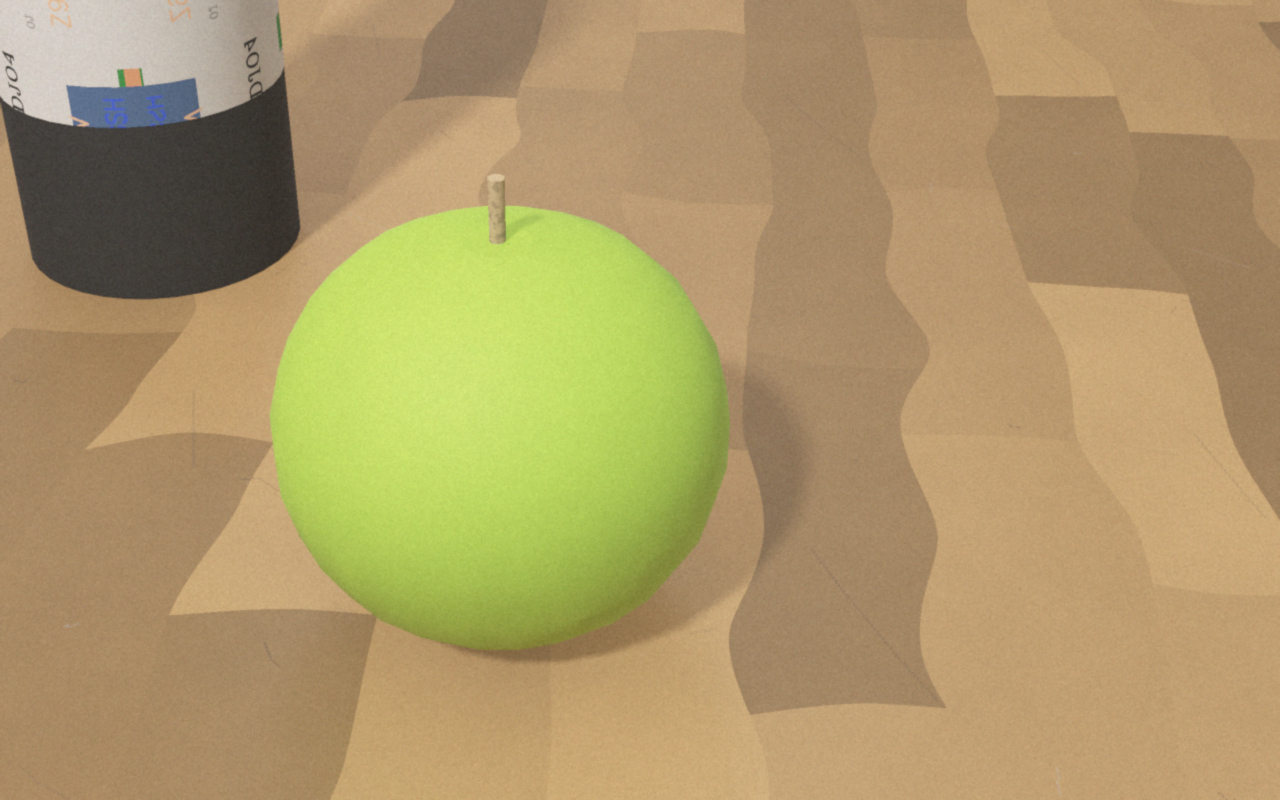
Query: Please report the distance between the lens and the point at column 1264, row 198.
[A] 411 millimeters
[B] 828 millimeters
Result: A
Query: Please report the distance between the lens and the point at column 574, row 203.
[A] 401 millimeters
[B] 196 millimeters
Result: A
Query: Please report the distance between the lens and the point at column 996, row 118.
[A] 447 millimeters
[B] 99 millimeters
[C] 47 millimeters
[D] 210 millimeters
Result: A
